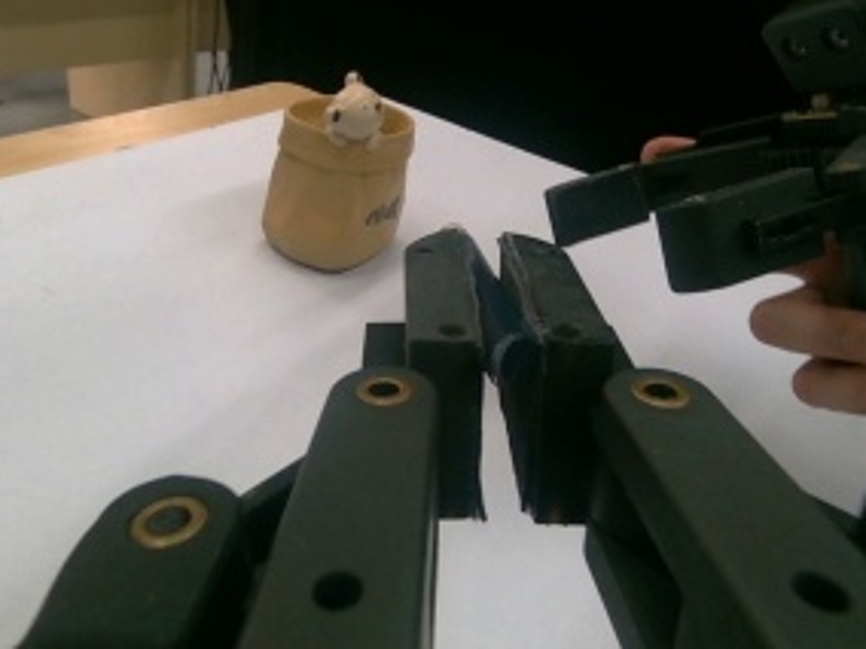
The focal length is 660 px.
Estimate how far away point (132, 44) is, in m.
1.724
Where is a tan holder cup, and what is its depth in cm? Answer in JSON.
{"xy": [336, 190], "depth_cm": 34.6}
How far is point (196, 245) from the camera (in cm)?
37.1
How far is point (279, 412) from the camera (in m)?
0.274
